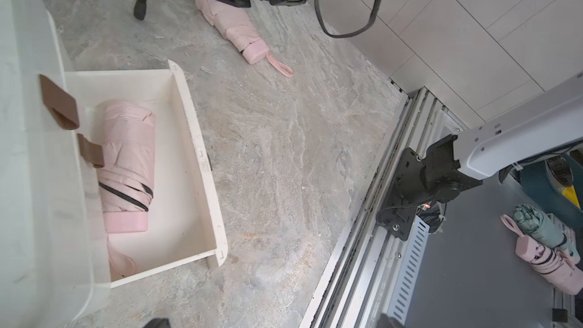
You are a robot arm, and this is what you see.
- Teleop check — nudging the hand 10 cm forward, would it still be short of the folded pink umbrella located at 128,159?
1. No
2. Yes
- 2. Yes
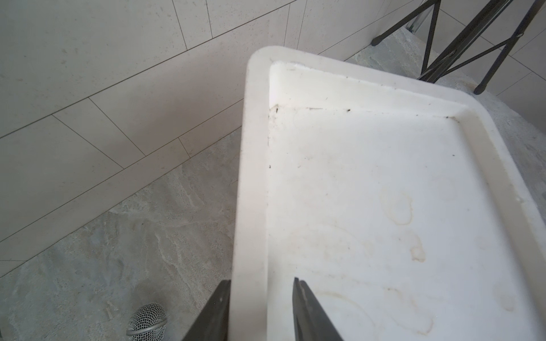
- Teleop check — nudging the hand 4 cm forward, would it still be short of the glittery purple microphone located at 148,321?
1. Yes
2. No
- 1. Yes
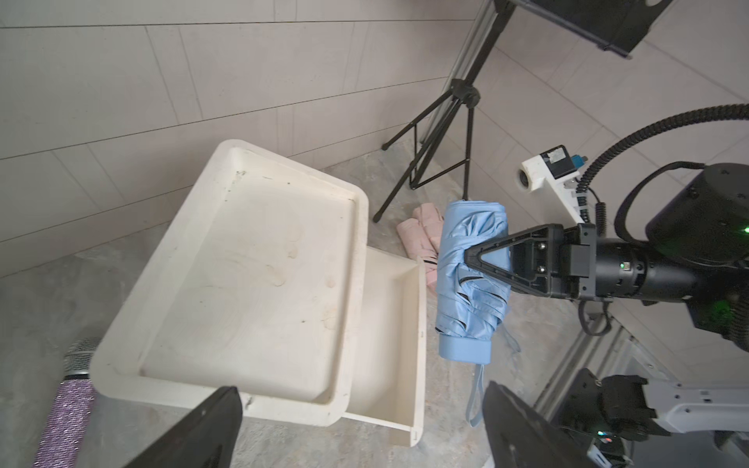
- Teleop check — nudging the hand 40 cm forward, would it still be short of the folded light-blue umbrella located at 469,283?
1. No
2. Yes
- 1. No
